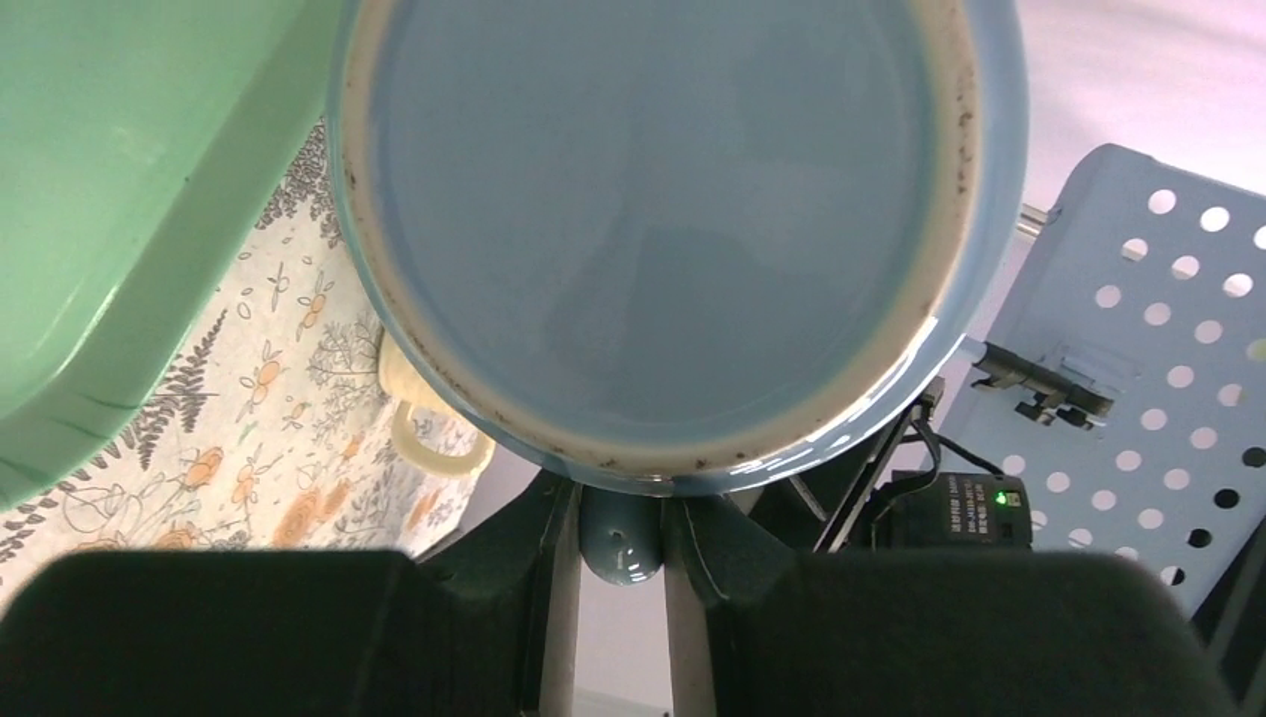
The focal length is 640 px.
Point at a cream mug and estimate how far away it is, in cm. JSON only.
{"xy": [463, 466], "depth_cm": 40.6}
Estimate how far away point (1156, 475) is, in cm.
58.4
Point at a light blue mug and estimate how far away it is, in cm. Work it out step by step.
Location: (678, 193)
Endpoints: (351, 248), (1002, 248)
Size in pixels = 1002 - 351 = 651 px
True size ≈ 10.6 cm
Depth = focal length * true size / size in pixels = 640 * 10.6 / 651 = 10.4 cm
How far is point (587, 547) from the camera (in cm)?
12.0
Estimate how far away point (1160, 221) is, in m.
0.542
